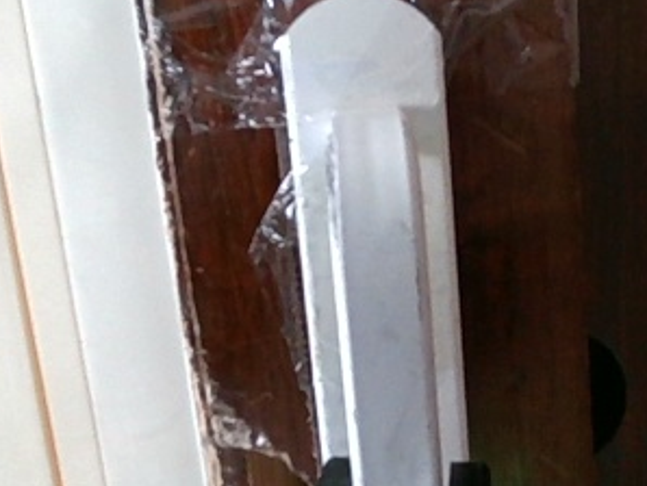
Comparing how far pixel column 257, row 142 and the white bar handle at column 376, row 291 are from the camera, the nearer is the white bar handle at column 376, row 291.
